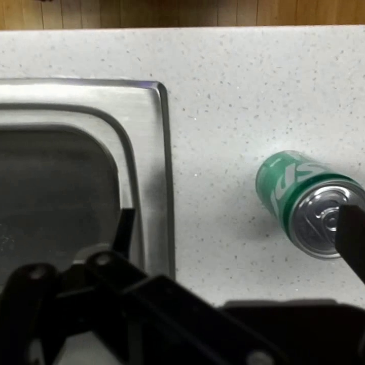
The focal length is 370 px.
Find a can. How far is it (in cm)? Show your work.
Location: (310, 203)
Endpoints: (283, 229), (335, 172)
Size in the image = sqrt((335 - 283)**2 + (229 - 172)**2) = 77 px
True size ~ 5.0 cm
Distance from the camera = focal length * true size / size in the image = 370 * 5.0 / 77 = 24.0 cm
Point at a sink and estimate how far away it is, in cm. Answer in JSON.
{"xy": [146, 132], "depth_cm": 32.3}
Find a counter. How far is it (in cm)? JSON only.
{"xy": [225, 102], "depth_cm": 31.8}
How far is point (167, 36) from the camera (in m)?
0.31
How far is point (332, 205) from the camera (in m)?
0.23
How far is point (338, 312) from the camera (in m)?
0.09
